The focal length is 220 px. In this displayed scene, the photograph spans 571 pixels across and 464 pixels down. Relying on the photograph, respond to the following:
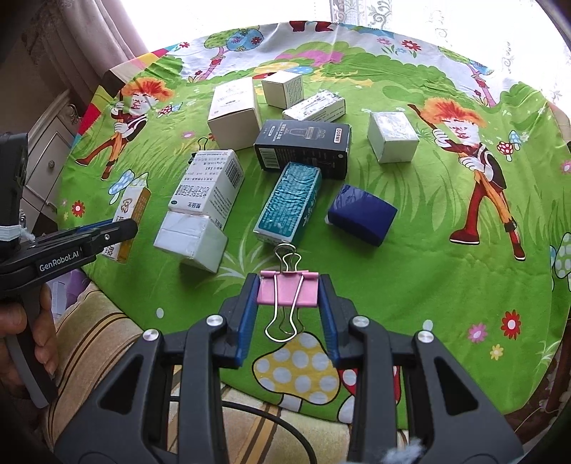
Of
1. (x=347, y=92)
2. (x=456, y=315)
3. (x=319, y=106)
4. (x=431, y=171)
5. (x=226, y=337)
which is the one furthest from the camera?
(x=347, y=92)

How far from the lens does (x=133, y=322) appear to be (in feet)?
0.542

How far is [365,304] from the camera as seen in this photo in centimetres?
14.9

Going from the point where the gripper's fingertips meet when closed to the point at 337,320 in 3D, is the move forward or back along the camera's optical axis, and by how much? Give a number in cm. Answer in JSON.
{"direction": "back", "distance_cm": 5.3}

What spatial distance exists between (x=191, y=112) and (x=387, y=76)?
1.120 ft

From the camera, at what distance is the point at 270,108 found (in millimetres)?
277

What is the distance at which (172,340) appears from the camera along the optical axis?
0.210 feet

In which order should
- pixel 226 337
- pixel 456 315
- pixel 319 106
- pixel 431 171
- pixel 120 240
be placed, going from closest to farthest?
1. pixel 226 337
2. pixel 456 315
3. pixel 120 240
4. pixel 431 171
5. pixel 319 106

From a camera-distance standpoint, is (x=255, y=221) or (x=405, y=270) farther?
(x=255, y=221)

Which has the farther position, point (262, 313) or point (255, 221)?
point (255, 221)

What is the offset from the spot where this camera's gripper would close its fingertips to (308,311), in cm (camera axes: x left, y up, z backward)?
(-1.3, -3.0, -2.4)

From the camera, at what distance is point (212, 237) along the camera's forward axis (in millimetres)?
165

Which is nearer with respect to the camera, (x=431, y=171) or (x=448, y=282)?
(x=448, y=282)

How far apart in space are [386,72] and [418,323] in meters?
0.384

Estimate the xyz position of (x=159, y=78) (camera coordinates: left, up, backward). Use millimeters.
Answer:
(305, 337, -368)

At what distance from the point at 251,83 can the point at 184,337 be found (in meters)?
0.269

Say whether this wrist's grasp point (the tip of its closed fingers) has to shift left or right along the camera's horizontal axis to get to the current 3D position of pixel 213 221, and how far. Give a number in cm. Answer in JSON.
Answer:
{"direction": "left", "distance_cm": 6.0}

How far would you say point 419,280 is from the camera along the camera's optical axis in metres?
0.149

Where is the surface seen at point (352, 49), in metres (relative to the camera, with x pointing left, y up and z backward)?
(-0.127, 0.348, -0.328)

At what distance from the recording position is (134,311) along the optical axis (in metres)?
0.168

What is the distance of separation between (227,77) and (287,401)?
1.673 ft

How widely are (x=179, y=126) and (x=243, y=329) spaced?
1.107 feet

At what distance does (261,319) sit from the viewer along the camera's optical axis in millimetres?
155

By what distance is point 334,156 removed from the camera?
0.174 metres

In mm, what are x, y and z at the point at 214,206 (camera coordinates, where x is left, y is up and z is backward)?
(62, 12, -175)

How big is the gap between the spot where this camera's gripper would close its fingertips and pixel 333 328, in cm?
5.7
